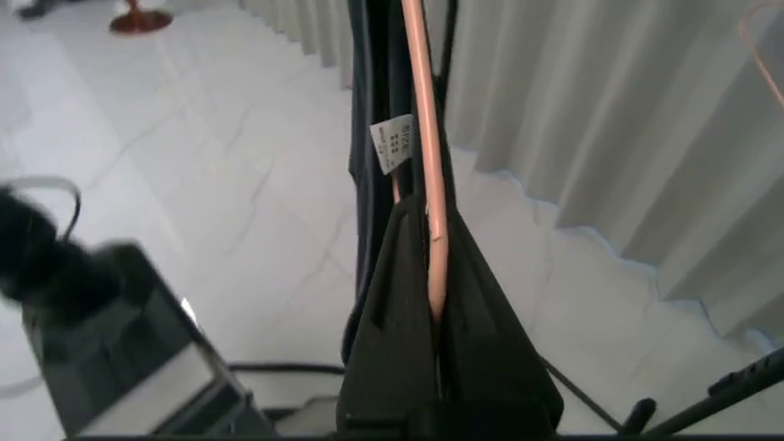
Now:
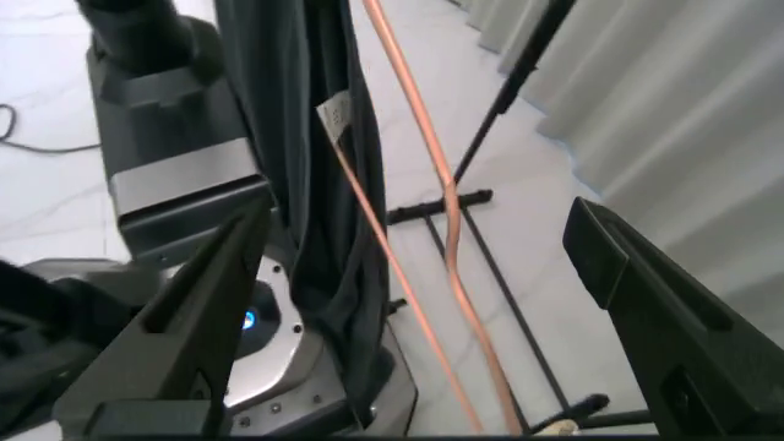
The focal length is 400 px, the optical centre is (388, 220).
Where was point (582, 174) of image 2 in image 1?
[532, 191]
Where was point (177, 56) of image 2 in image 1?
[106, 294]
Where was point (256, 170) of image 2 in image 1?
[212, 375]
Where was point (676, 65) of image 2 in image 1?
[563, 78]
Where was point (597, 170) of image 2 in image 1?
[542, 183]
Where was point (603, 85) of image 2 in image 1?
[513, 113]
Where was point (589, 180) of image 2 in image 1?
[542, 194]
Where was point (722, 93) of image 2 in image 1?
[610, 88]
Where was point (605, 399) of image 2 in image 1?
[651, 403]
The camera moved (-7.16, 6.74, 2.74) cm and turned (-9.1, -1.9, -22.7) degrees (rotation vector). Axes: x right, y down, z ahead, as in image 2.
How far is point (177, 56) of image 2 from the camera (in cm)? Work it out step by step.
Match in image 1: (106, 294)
Lens distortion: small
Corrected for the turn = (106, 294) rotated by (9.1, 1.9, 22.7) degrees = (130, 121)
Disparity in y = 121 − 56 = 65 px
Pixels from centre = 121 − 220 = -99 px
Depth = (focal length × move down − pixels from centre × move ahead) / disparity = (400 × 6.74 − (-99) × 2.74) / 65 = (2696 − (-271.26)) / 65 = 2967.26 / 65 = 45.7 cm
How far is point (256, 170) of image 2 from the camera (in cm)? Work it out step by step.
Match in image 1: (212, 375)
Lens distortion: small
Corrected for the turn = (212, 375) rotated by (9.1, 1.9, 22.7) degrees = (201, 233)
Disparity in y = 233 − 170 = 63 px
Pixels from centre = 233 − 220 = 13 px
Depth = (focal length × move down − pixels from centre × move ahead) / disparity = (400 × 6.74 − 13 × 2.74) / 63 = (2696 − 35.62) / 63 = 2660.38 / 63 = 42.2 cm
